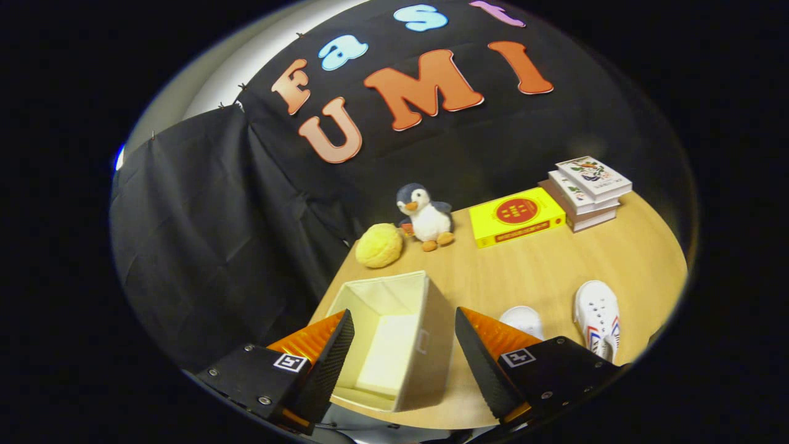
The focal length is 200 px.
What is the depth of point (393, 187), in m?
0.89
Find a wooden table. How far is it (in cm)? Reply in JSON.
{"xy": [555, 265], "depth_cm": 34.5}
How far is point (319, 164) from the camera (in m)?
0.93
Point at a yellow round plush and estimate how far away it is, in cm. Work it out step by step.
Position in the image: (379, 245)
Edges: (355, 246), (403, 246)
Apparent span = 403 - 355 = 48 px
Actual span ~ 15.7 cm
Depth = focal length * actual span / apparent span = 200 * 15.7 / 48 = 65.4 cm
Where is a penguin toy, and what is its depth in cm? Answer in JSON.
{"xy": [426, 217], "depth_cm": 59.6}
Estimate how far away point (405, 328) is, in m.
0.41
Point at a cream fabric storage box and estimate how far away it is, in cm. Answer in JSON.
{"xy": [425, 337], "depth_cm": 23.9}
